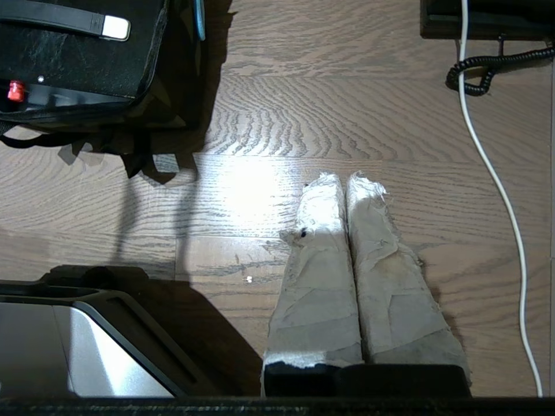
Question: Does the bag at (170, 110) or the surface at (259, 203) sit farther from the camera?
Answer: surface at (259, 203)

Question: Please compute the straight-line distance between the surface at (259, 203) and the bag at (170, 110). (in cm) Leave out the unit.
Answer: 19.3

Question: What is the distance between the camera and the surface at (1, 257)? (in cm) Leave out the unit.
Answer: 65.2

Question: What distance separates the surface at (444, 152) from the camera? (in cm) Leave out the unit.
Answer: 58.2

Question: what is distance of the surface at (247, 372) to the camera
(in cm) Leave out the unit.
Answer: 60.7

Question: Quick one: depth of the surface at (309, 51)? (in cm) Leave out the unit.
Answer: 61.8

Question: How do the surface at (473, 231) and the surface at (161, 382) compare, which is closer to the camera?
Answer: surface at (161, 382)

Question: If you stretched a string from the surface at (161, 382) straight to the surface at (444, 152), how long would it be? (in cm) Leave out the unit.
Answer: 51.0

